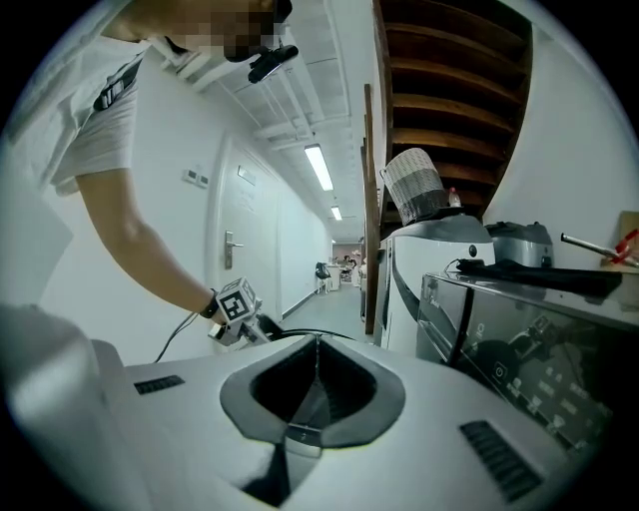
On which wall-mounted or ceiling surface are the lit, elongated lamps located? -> On the corridor ceiling.
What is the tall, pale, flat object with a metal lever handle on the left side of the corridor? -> It is a door.
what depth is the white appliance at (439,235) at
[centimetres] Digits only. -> 54
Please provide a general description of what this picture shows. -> A fisheye view shows a person in a white short-sleeved shirt reaching down at the left, with a white-walled corridor behind and appliances standing near brown wooden slats on the right.
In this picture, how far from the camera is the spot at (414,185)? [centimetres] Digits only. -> 74
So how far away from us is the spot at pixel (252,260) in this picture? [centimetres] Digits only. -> 157
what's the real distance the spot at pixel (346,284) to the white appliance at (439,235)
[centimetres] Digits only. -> 380
